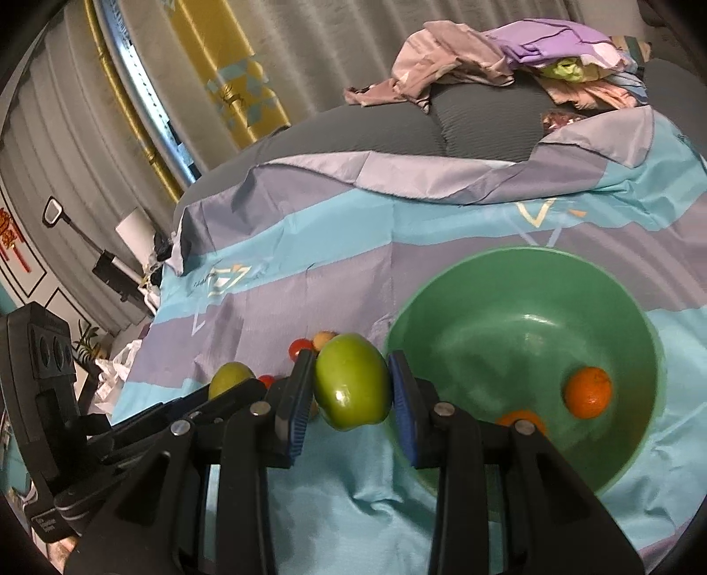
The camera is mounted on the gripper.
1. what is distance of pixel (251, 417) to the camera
~71 mm.
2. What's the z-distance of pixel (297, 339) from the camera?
~335 mm.
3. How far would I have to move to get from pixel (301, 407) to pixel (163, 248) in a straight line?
~865 mm.
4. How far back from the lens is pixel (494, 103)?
~393 mm.
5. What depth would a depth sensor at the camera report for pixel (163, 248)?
~696 mm.
